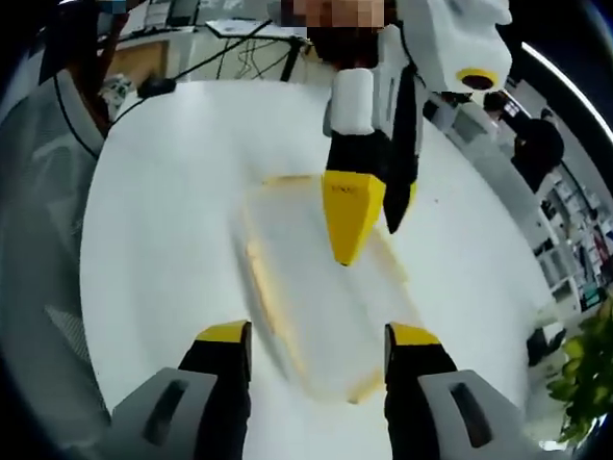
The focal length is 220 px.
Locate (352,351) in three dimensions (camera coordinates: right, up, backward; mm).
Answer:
(43, -118, -188)

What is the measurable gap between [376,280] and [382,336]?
6.7 centimetres

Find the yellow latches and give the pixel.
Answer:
[259,272]

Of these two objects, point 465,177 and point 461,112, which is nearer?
point 465,177

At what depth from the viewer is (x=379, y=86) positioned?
0.07 metres

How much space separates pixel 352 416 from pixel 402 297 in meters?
0.15

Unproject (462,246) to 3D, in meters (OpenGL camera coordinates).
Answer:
(0.299, -0.032, -0.346)

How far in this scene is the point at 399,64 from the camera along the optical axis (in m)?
0.08

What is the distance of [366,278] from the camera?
24.1 cm

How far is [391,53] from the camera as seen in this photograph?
77 mm

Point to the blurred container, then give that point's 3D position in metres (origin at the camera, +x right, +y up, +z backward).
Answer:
(322, 287), at (0.016, -0.059, -0.219)

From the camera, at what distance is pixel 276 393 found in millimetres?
147

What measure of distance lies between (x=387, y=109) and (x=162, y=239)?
0.732 ft

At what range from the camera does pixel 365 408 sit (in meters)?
0.15

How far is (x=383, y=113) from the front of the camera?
81 mm

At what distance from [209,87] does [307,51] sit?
5.02 m

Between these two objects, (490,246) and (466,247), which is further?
(490,246)

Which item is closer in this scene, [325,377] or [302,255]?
[325,377]

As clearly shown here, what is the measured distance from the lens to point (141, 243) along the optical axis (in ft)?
0.59
